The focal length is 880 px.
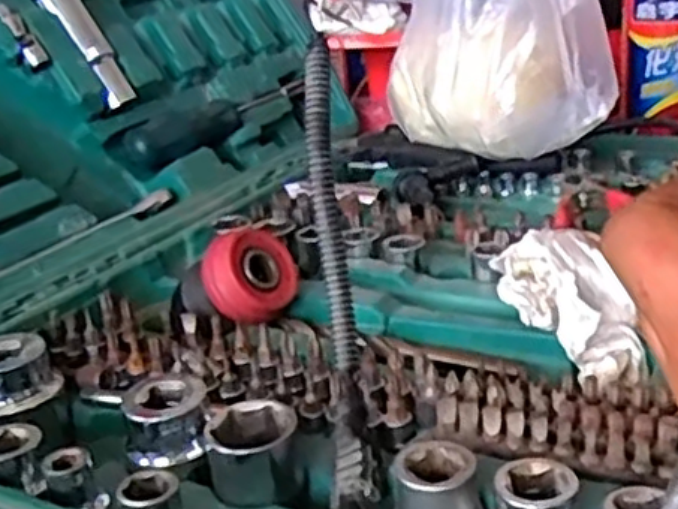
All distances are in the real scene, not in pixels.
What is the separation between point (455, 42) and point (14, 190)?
24.5 cm

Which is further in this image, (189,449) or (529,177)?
(529,177)

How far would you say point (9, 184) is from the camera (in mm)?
451

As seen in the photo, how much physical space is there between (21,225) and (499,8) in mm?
268

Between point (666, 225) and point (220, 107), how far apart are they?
43.0cm

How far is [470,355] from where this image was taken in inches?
14.69

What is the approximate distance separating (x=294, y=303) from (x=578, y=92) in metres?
0.20

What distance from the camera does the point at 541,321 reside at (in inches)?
13.95

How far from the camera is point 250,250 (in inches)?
15.44

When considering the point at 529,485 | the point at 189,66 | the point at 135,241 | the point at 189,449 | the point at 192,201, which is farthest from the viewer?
the point at 189,66

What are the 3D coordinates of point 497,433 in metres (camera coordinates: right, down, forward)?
(0.053, 0.059, 0.292)

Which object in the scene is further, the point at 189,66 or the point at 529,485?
the point at 189,66

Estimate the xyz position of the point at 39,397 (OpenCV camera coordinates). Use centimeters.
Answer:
(-12.0, 5.7, 35.1)

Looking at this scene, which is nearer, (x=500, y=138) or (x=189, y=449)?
(x=189, y=449)

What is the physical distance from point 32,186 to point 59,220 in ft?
0.07

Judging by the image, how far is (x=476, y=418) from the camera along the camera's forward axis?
0.30m

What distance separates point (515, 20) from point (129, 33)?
9.72 inches

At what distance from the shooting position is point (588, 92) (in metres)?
0.48

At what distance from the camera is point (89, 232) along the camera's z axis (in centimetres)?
46.8

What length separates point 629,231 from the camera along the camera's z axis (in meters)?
0.21

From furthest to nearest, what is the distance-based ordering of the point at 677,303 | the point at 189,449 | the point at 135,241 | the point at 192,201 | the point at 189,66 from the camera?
the point at 189,66 → the point at 192,201 → the point at 135,241 → the point at 189,449 → the point at 677,303

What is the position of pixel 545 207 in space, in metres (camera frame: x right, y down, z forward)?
(0.119, -0.027, 0.509)

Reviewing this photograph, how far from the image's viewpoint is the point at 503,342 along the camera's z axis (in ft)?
1.23
